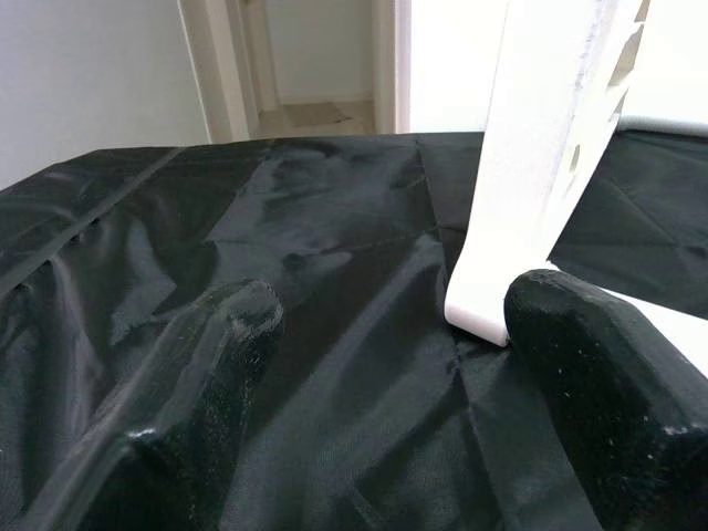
point (x=523, y=344) depth = 10 centimeters.
point (x=343, y=431) camera range = 17 centimeters.
d(point (x=238, y=416), point (x=584, y=365)) = 6 centimeters.
distance camera to point (x=238, y=416) = 8 centimeters.
point (x=642, y=342) camera distance = 7 centimeters.
depth reading for point (x=471, y=279) = 21 centimeters.
